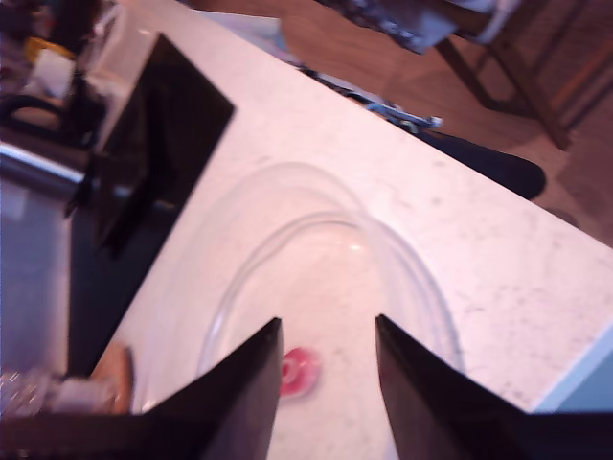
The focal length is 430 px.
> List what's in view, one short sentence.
A clear round container, a small pinkish-red object, black gripper fingers, a pale countertop, a dark boxy item, some cables and wooden furniture legs.
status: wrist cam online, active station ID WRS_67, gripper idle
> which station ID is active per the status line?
WRS_67
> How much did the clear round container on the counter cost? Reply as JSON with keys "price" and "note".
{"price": null, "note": "can't tell the price from a photo"}
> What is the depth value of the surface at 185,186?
Roughly 55.0 cm.
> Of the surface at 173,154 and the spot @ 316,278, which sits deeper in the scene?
The surface at 173,154 is the more distant one.
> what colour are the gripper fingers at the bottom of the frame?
black
